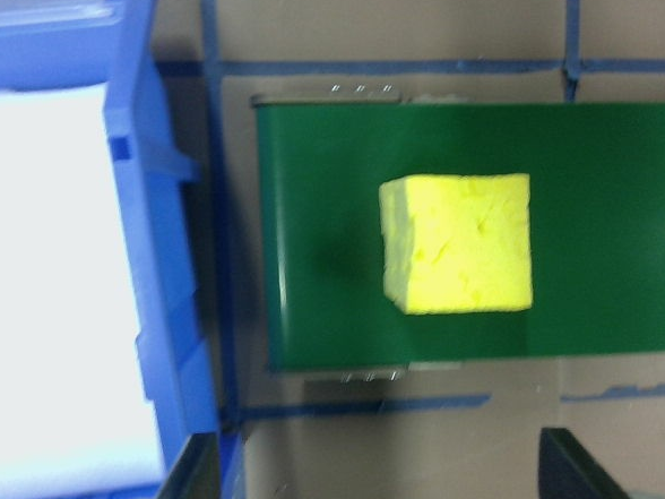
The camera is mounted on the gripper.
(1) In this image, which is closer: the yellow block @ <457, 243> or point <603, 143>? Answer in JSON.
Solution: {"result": "yellow block @ <457, 243>"}
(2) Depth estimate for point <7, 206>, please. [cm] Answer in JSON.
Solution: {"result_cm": 31.1}
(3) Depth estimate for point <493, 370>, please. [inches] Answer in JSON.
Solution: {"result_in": 14.7}
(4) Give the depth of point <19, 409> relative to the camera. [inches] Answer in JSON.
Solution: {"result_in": 12.7}
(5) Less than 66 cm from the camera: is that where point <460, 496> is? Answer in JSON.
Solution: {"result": true}
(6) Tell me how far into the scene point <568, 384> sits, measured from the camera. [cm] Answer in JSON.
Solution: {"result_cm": 37.8}
